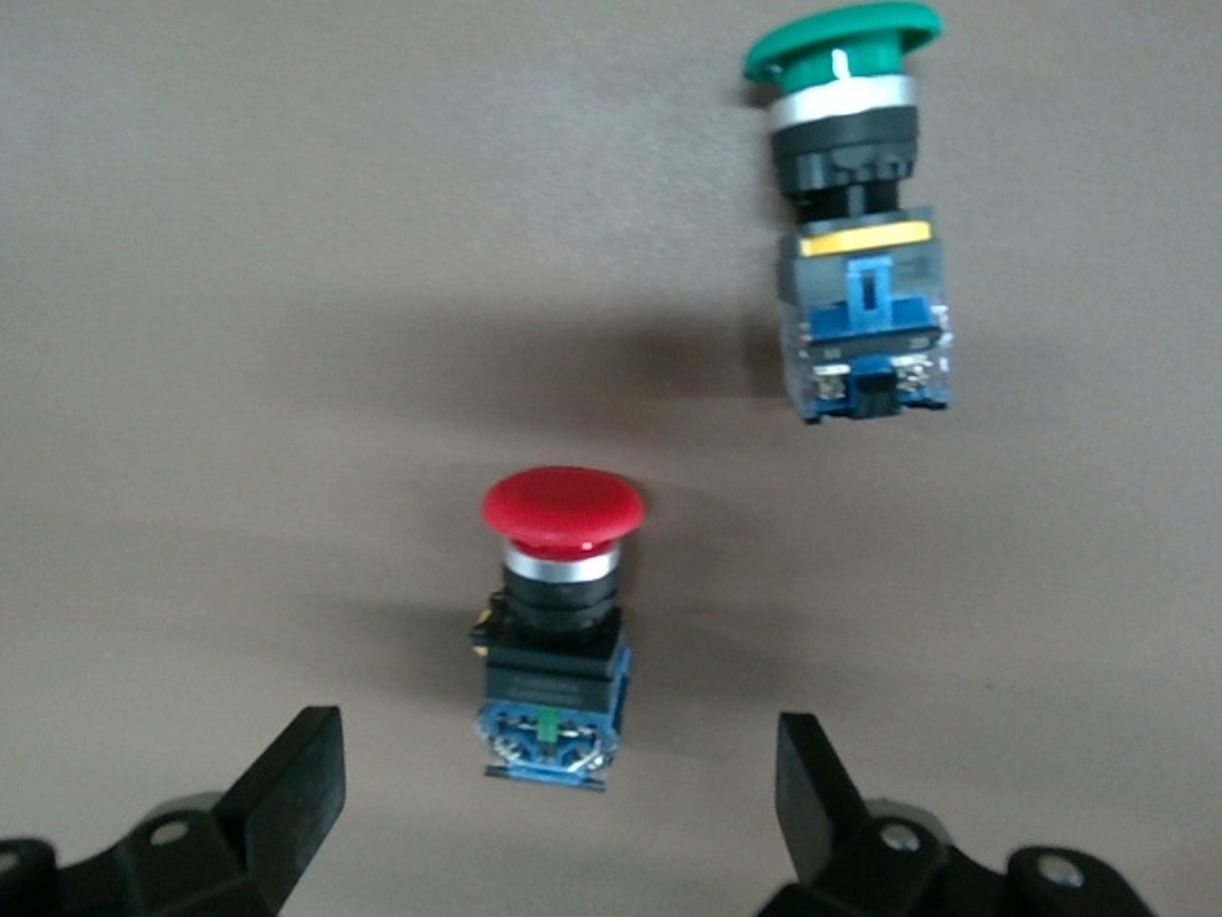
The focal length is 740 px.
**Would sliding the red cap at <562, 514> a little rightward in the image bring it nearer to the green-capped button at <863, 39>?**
Yes.

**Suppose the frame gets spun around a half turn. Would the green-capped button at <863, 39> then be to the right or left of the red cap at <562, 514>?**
Left.

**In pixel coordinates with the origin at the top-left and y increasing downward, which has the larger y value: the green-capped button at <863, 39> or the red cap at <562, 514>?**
The red cap.

